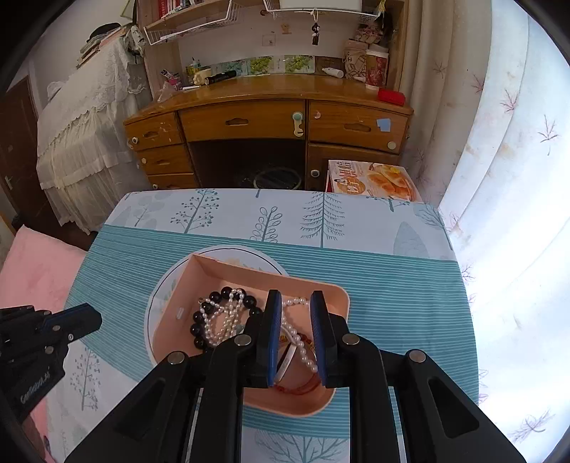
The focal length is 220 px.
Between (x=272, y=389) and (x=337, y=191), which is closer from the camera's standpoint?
(x=272, y=389)

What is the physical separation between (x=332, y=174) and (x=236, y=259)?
389 mm

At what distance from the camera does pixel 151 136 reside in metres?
0.715

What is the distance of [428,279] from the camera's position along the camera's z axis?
0.839 feet

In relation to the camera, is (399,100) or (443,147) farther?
(399,100)

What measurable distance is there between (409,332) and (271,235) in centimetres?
22.3

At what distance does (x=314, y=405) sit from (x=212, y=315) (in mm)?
149

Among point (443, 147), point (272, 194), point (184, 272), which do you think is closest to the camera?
point (184, 272)

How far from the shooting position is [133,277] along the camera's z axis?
0.264 metres

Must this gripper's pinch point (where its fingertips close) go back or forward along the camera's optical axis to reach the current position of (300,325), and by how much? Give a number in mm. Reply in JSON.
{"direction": "forward", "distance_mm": 100}

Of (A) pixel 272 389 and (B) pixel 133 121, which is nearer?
(A) pixel 272 389

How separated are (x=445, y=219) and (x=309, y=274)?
1.380 ft

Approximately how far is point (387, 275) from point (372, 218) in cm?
10.2

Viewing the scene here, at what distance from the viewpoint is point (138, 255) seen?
11.40 inches

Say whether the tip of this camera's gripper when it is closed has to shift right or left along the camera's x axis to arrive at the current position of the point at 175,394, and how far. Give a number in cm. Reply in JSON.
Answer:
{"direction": "left", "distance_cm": 3.7}

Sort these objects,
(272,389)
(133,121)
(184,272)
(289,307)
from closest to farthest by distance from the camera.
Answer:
(272,389) < (184,272) < (289,307) < (133,121)

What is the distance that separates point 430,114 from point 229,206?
2.238ft

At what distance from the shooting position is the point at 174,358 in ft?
0.208

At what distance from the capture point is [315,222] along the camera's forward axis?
1.049 ft

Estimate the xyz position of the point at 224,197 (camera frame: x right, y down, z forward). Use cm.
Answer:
(-12.1, -8.4, 36.1)

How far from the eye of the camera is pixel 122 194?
2.857 feet

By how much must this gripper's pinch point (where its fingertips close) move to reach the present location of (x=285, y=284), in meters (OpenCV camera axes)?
(-0.010, 0.004, 0.097)

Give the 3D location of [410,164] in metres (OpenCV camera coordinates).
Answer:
(0.446, -0.312, 0.712)

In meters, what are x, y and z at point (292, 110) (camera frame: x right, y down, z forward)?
(-0.005, -0.442, 0.616)

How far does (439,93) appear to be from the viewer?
0.430m

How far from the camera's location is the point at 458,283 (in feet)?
0.809

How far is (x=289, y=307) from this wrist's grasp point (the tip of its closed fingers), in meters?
0.117
